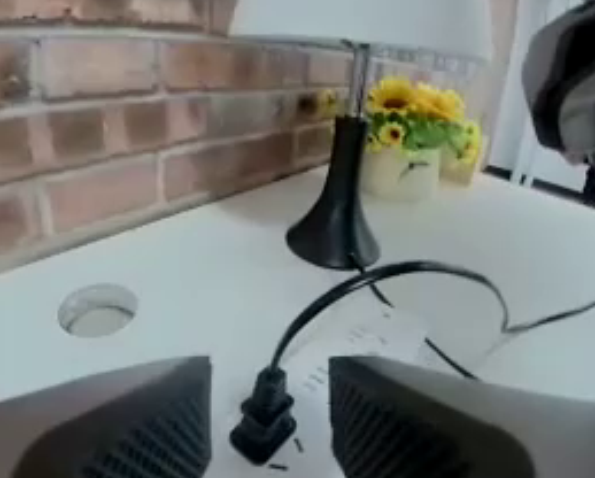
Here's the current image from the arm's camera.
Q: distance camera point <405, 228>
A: ~0.404 meters
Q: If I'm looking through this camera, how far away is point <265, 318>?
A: ~0.254 meters
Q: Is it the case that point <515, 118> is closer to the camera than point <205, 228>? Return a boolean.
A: False
